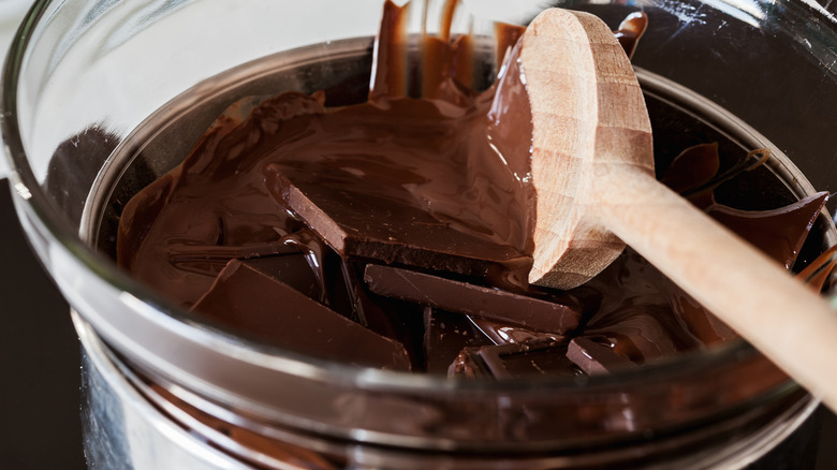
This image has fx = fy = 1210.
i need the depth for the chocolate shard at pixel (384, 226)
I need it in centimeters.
28.2 centimeters.
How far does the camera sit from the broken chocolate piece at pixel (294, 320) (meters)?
0.245 meters.
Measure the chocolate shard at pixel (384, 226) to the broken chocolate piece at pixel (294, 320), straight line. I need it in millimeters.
45 millimeters.
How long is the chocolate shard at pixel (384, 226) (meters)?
0.062 meters.
